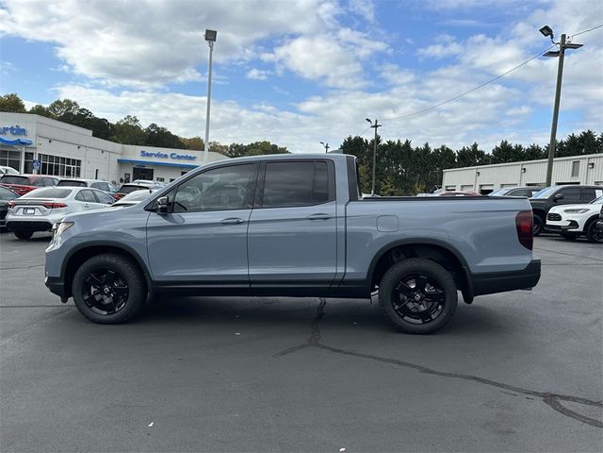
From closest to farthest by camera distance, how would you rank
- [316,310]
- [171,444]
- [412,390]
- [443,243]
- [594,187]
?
[171,444] → [412,390] → [443,243] → [316,310] → [594,187]

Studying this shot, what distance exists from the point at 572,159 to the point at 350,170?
34258 mm

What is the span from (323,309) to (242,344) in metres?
1.80

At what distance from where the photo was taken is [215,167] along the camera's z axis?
5.70 metres

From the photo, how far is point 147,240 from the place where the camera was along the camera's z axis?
555 centimetres

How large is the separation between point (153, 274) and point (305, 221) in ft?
5.97

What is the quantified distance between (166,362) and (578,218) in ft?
48.7

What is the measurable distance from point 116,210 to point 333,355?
2967 mm

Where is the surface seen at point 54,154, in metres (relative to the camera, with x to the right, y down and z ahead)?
(-23.89, -6.96, 47.81)

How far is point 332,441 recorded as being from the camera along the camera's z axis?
317cm

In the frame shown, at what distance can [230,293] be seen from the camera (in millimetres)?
5516

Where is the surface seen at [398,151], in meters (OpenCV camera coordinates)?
(15.33, -11.89, 78.56)

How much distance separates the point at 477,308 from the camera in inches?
266

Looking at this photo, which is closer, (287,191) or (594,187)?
(287,191)

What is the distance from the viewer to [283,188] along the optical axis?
18.2 ft

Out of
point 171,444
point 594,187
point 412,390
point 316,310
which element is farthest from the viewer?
point 594,187

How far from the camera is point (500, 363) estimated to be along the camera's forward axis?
462cm

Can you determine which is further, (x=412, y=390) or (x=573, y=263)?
(x=573, y=263)

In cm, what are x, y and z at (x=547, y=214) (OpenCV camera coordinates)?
(826, -39, 1659)

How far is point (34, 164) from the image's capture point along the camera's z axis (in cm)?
3669

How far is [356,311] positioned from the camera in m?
6.51

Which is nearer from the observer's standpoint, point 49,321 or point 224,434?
point 224,434

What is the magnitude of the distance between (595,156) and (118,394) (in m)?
35.0
